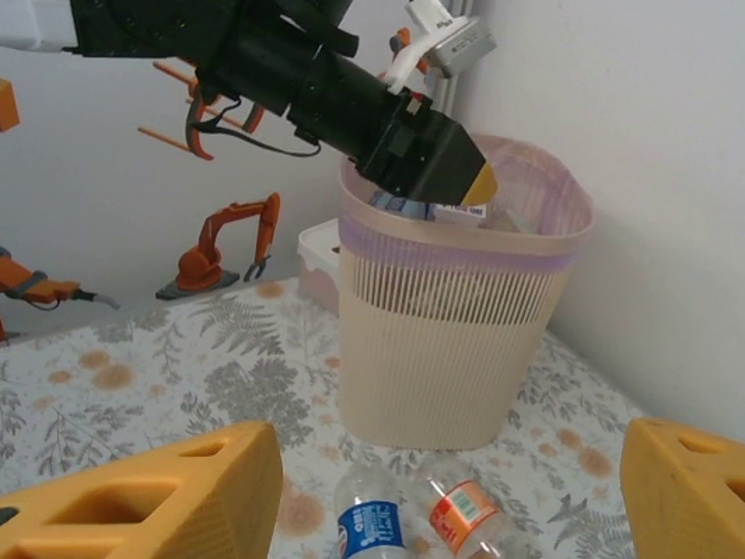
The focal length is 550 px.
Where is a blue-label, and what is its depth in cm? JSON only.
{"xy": [370, 524], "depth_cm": 47.6}
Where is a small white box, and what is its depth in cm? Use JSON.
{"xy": [321, 241], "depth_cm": 80.4}
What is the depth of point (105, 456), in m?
0.548
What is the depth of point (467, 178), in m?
0.379
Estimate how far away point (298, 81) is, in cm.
32.8
